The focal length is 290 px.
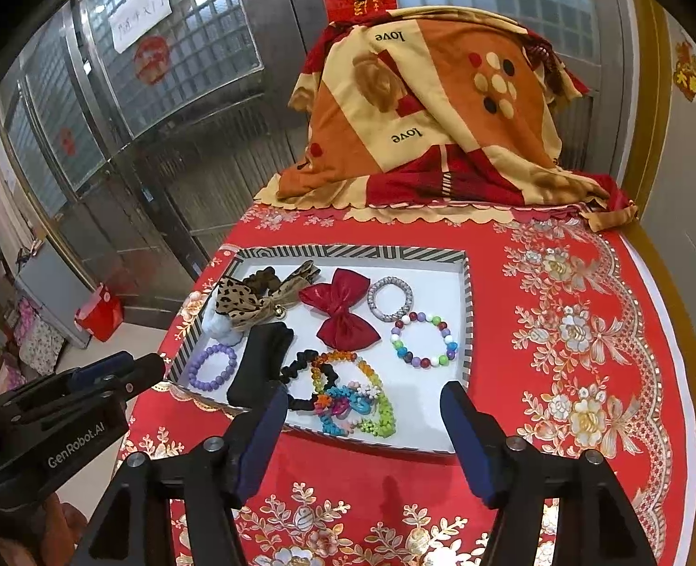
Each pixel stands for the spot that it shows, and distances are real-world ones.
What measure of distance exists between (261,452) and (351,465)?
0.594 ft

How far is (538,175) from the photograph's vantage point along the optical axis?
390 millimetres

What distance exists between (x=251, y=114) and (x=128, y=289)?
1739 millimetres

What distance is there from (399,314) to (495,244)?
188 mm

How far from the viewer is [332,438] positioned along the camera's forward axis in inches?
8.47

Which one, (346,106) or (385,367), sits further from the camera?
(346,106)

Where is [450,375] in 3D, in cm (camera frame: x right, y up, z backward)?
(10.0, -8.9, -25.6)

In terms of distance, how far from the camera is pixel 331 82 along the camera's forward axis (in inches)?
18.64

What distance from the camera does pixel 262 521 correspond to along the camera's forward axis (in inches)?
7.50

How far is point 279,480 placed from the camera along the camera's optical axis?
219 millimetres

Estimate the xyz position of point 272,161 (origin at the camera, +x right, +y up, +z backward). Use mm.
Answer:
(-231, 373, -798)

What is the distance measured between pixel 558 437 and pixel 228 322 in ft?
1.244

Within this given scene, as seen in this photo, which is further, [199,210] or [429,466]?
[199,210]

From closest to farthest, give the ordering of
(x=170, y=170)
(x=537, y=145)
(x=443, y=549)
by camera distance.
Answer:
(x=443, y=549), (x=537, y=145), (x=170, y=170)

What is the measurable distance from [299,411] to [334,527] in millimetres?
122

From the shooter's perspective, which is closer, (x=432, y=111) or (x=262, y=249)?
(x=262, y=249)

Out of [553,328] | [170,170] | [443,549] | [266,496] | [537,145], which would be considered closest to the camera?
[443,549]

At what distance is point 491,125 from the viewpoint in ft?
1.417

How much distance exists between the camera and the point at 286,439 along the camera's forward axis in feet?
0.813

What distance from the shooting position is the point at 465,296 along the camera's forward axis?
292 millimetres

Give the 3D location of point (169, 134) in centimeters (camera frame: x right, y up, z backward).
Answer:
(-61.7, 53.1, -75.2)

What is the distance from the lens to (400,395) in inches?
9.98

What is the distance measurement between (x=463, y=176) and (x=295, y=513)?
1.793 ft
